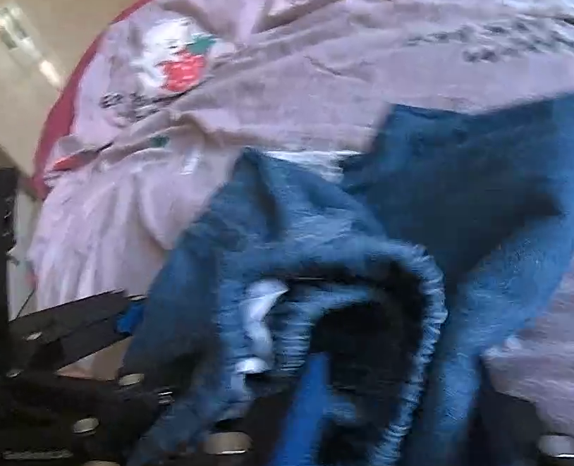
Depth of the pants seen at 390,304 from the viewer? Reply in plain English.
The pants seen at 390,304 appears at a camera distance of 4.1 in.
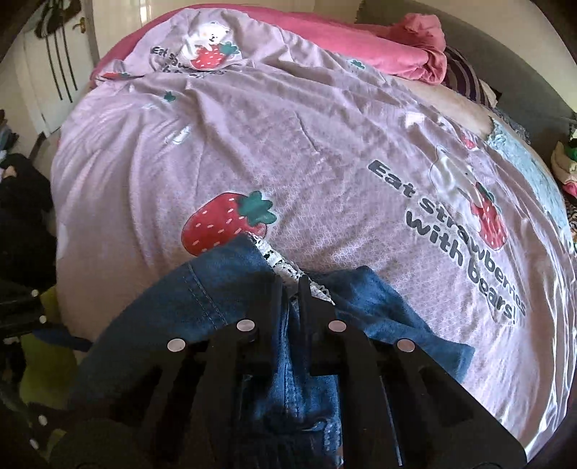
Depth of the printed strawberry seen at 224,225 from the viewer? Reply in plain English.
The printed strawberry seen at 224,225 appears at a camera distance of 6.3 in.
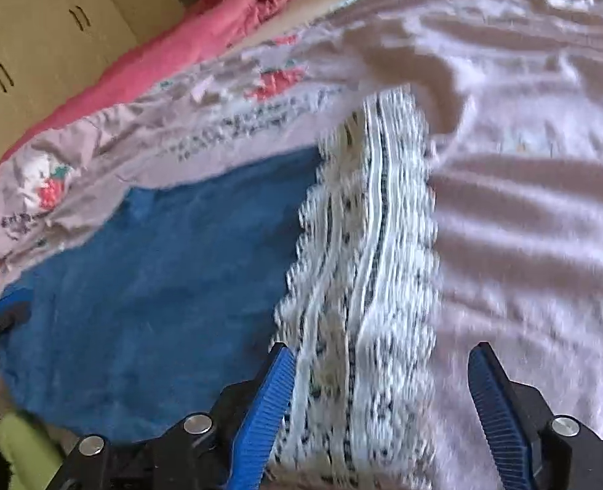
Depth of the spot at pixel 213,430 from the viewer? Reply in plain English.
The spot at pixel 213,430 appears at a camera distance of 3.0 in.
